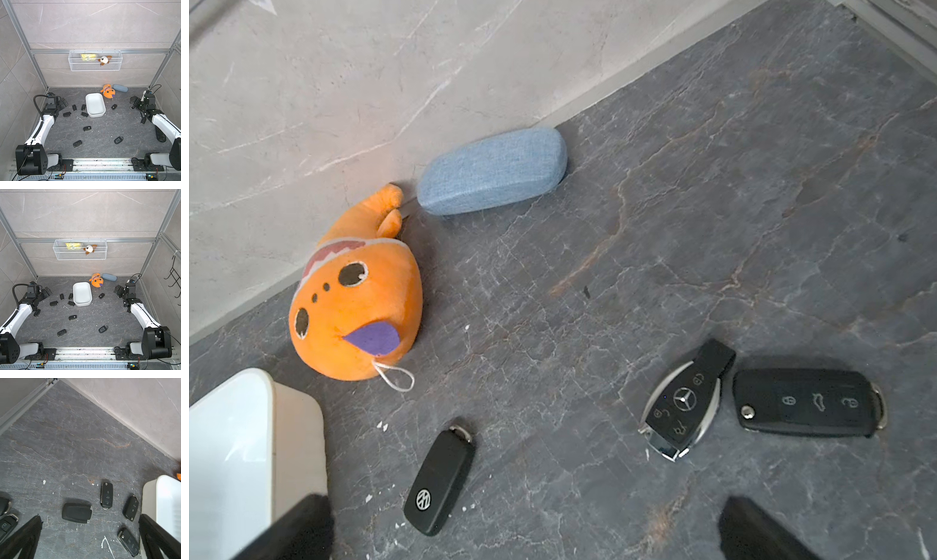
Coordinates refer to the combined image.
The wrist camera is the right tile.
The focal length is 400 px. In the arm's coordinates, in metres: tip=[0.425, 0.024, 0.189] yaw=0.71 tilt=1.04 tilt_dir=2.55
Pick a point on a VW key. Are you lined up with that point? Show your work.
VW key: pixel (439, 480)
Spot straight below the gripper: (658, 522)
Gap right in the picture ≈ -0.147 m
Gap up in the picture ≈ 0.024 m
Picture right, in the arm's axes = (cos(yaw), sin(yaw)) = (cos(0.71), sin(0.71)) = (0.758, 0.652)
Picture up, in the arm's axes = (-sin(yaw), cos(yaw)) = (-0.652, 0.758)
Move = gap right × picture right + gap up × picture up = -0.147 × (0.758, 0.652) + 0.024 × (-0.652, 0.758) = (-0.127, -0.078) m
Goal = tip + move = (0.425, 0.024) + (-0.127, -0.078) = (0.298, -0.054) m
Length of the move = √((-0.127)² + (-0.078)²) = 0.149 m
Lined up (within 0.02 m)? 0.149 ≥ 0.02, so no
